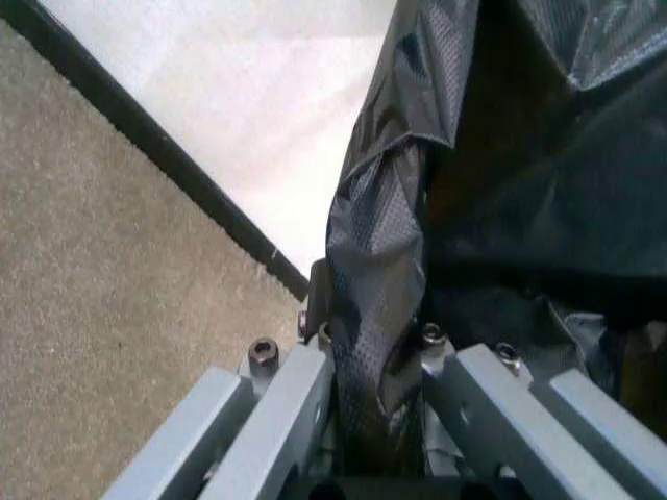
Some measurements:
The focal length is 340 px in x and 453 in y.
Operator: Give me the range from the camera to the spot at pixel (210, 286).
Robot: About 55.9 cm.
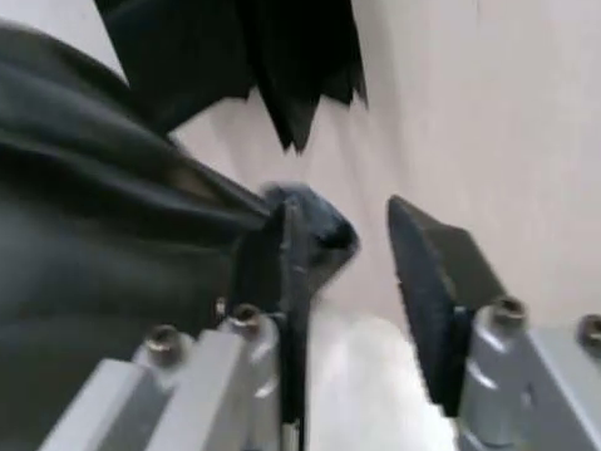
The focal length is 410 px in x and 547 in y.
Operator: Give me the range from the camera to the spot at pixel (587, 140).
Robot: About 39.7 cm.
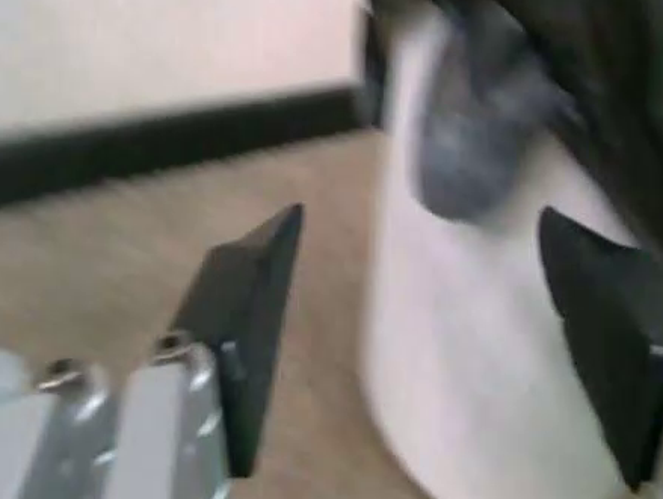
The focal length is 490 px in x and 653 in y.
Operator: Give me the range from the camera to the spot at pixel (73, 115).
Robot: About 44.6 cm.
